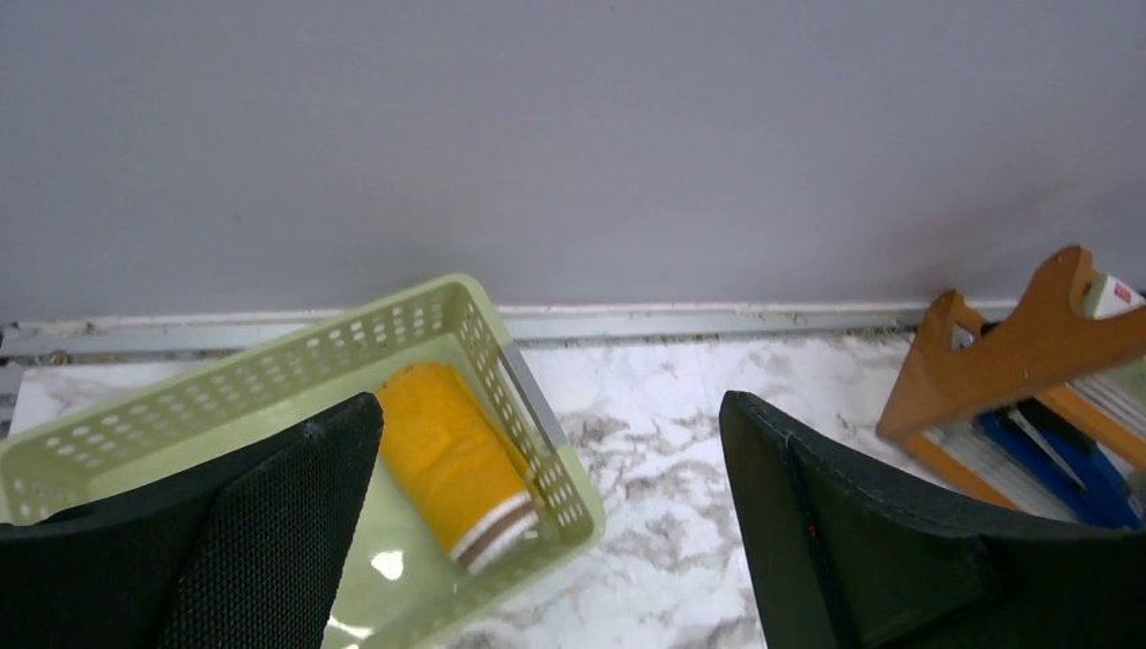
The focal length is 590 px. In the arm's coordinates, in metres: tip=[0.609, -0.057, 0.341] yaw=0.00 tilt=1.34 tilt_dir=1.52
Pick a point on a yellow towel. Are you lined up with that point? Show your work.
Yellow towel: at (456, 463)
Where the gripper would land if lowered straight down: (471, 535)
Gap right in the image ≈ -0.014 m
Gap up in the image ≈ 0.046 m
Image right, in the arm's axes = (cos(yaw), sin(yaw)) = (cos(0.00), sin(0.00)) = (1.000, 0.000)
Image up, in the arm's axes = (-sin(yaw), cos(yaw)) = (0.000, 1.000)
Move = gap right * image right + gap up * image up = -0.014 * (1.000, 0.000) + 0.046 * (0.000, 1.000) = (-0.014, 0.046) m
New position = tip + move = (0.609, -0.057) + (-0.014, 0.046) = (0.595, -0.011) m
Distance to move = sqrt((-0.014)^2 + 0.046^2) = 0.048 m
Lined up (within 0.02 m)? 0.048 >= 0.02, so no
